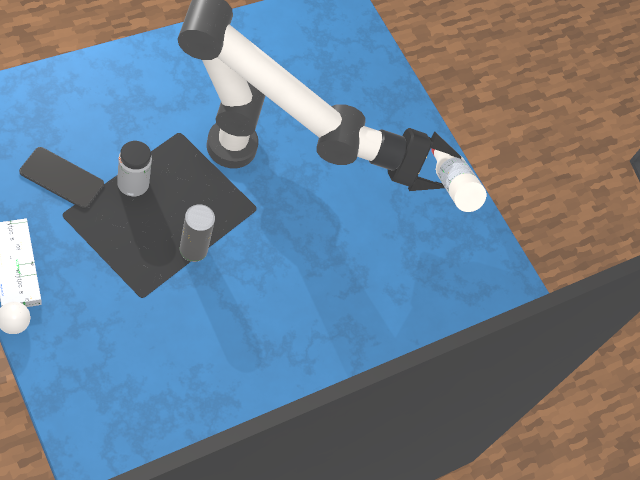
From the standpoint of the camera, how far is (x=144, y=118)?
2.162 m

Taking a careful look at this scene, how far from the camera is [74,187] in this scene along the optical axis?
205.0cm

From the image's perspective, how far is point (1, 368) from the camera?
2.627 meters

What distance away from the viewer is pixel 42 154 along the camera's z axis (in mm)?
2070

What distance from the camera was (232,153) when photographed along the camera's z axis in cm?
212.3

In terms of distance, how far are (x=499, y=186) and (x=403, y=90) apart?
3.038ft

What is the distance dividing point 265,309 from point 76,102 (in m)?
0.570

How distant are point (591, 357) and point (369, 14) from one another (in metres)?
1.177

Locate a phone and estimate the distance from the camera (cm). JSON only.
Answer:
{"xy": [61, 177], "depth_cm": 205.5}

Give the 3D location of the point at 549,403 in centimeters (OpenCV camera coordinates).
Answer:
(60.8, 43.3, 287.0)

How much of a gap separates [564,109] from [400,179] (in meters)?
1.472

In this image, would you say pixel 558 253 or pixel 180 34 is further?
pixel 558 253

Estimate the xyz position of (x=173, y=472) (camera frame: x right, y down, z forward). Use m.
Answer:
(-0.182, 0.289, 1.344)

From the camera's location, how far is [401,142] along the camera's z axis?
201.3 centimetres

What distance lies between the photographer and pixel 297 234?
2.107 m

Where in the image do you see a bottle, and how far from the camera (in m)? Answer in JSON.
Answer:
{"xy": [459, 181], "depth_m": 1.979}

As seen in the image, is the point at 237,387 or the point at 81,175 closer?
the point at 237,387

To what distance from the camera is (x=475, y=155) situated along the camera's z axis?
3200mm

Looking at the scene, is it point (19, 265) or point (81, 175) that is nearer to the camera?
point (19, 265)
